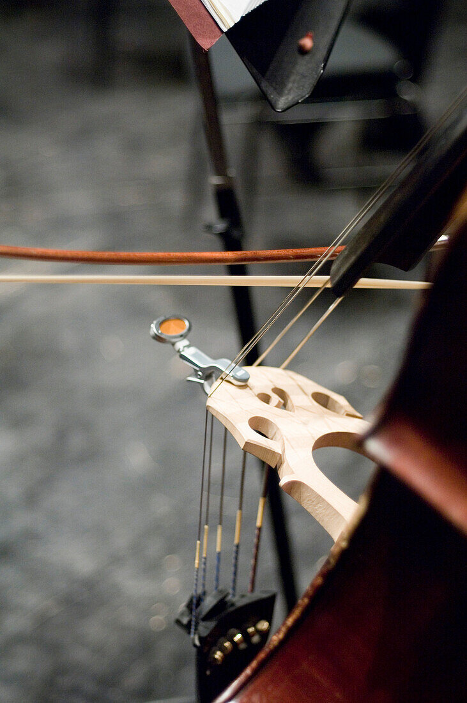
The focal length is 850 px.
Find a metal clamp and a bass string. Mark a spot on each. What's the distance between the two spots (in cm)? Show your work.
Metal clamp: pixel (195, 354), depth ≈ 49.4 cm
Bass string: pixel (336, 243), depth ≈ 46.3 cm
Difference across the image ≈ 9.9 cm
Depth difference = 49.4 - 46.3 = 3.1 cm
Straight-line distance = √(difference across the image² + depth difference²) = √(9.9² + 3.1²) = 10.4 cm
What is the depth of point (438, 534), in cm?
31.6
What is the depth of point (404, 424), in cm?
30.3
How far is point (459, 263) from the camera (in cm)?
29.0
